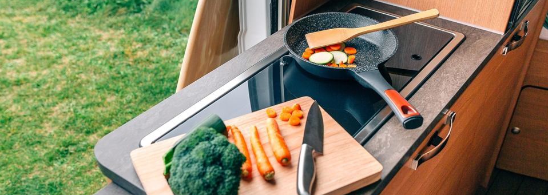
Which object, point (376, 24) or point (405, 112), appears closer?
point (405, 112)

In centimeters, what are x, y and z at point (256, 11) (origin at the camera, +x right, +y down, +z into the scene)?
(-5, -25, 141)

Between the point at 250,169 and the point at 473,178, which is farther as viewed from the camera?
the point at 473,178

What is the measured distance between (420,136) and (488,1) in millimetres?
519

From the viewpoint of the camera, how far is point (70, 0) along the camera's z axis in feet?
10.1

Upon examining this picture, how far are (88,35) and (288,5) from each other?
6.17 feet

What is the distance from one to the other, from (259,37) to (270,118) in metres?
0.62

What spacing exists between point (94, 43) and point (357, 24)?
2.05m

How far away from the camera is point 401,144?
2.80 ft

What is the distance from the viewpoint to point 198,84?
1013 millimetres

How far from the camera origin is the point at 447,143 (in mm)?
1116

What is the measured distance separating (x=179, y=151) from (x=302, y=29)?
541 millimetres

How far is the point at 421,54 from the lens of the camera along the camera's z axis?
1116 millimetres

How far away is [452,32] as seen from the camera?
3.96ft

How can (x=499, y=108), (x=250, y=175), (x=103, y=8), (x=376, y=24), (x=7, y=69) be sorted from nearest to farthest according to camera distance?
(x=250, y=175) → (x=376, y=24) → (x=499, y=108) → (x=7, y=69) → (x=103, y=8)

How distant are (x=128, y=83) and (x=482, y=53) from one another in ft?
6.10

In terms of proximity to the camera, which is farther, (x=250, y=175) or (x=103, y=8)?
(x=103, y=8)

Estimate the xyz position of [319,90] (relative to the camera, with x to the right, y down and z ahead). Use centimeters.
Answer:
(9, -2, 100)

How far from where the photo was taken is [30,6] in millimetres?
3053

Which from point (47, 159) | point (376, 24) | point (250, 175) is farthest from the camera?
point (47, 159)

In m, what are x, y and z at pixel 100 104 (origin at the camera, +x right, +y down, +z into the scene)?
(-0.85, 0.04, 2.40)

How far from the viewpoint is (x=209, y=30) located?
1.44 meters

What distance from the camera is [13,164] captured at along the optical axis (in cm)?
205
